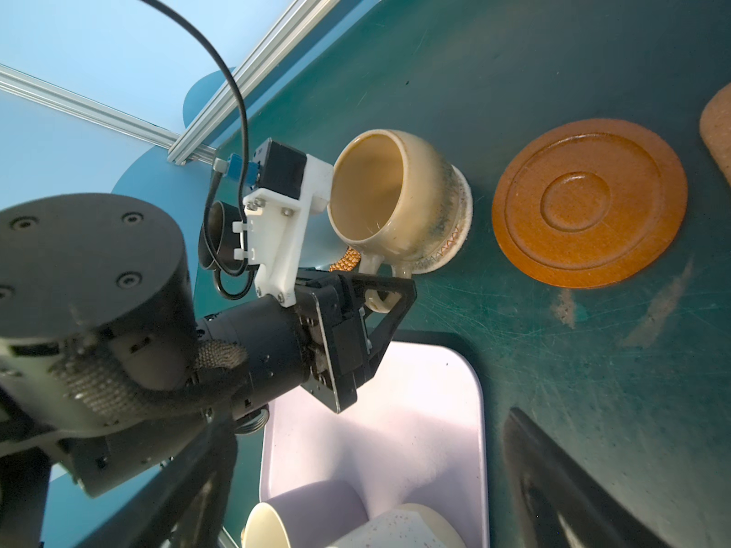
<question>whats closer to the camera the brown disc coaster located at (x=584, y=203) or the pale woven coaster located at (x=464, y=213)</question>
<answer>the brown disc coaster</answer>
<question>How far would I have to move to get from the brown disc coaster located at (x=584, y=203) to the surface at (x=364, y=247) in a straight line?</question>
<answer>15.4 centimeters</answer>
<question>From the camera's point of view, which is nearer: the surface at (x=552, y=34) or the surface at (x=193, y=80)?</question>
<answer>the surface at (x=552, y=34)</answer>
